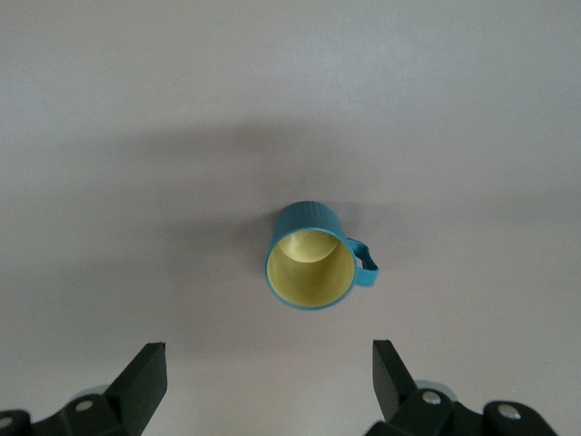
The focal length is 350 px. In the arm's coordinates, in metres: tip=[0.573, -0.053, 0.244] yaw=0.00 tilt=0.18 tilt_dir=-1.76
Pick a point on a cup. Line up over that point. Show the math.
Cup: pixel (311, 268)
Spot straight below the gripper: (285, 232)
Offset right in the image ≈ 0.026 m
Offset up in the image ≈ -0.063 m
Image right, in the arm's axes = (cos(yaw), sin(yaw)) = (cos(0.00), sin(0.00)) = (1.000, 0.000)
Image up, in the arm's axes = (-sin(yaw), cos(yaw)) = (0.000, 1.000)
Move = offset right * image right + offset up * image up = 0.026 * (1.000, 0.000) + (-0.063) * (0.000, 1.000) = (0.026, -0.063) m
Goal = tip + move = (0.573, -0.053) + (0.026, -0.063) = (0.599, -0.116) m
Length of the move = sqrt(0.026^2 + (-0.063)^2) = 0.068 m
Lined up before moving (within 0.02 m)? 0.068 >= 0.02, so no
